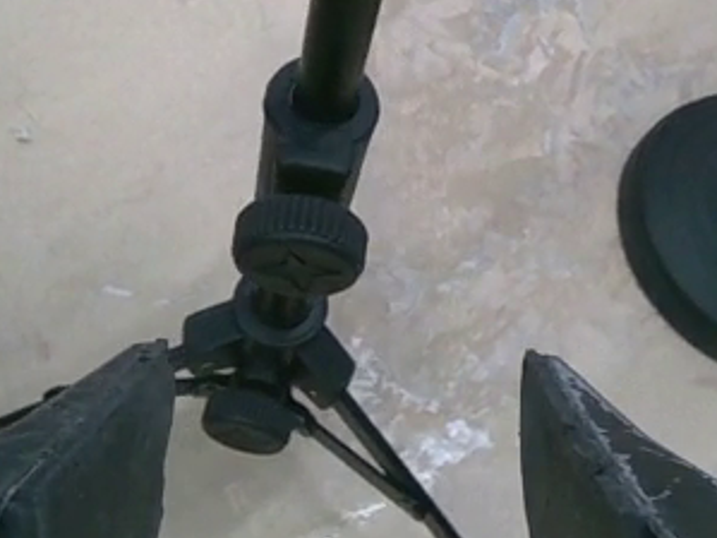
Operator: How far from the camera would you say the spot at 262,34 is (cm)? Roughly is fine. Digits only.
Robot: 37
Operator: How far from the camera would you say the spot at 145,142 is (cm)? Roughly is fine. Digits only.
Robot: 34
Operator: How far from the camera would you say the spot at 346,483 is (cm)? Roughly is fine. Digits only.
Robot: 30
Operator: How far from the camera would you say the spot at 358,519 is (cm)? Roughly is fine. Digits only.
Robot: 30
Operator: How far from the camera would you say the spot at 125,128 is (cm)? Roughly is fine. Digits only.
Robot: 34
Operator: How far from the camera would you say the spot at 703,22 is (cm)? Roughly is fine. Digits only.
Robot: 40
Operator: How far is the spot at 703,22 away from the spot at 125,128 (cm)? Roughly is fine. Digits only.
Robot: 23
Operator: Estimate the distance from the camera to the spot at 252,354. [cm] Roughly is fine. Digits only.
Robot: 24
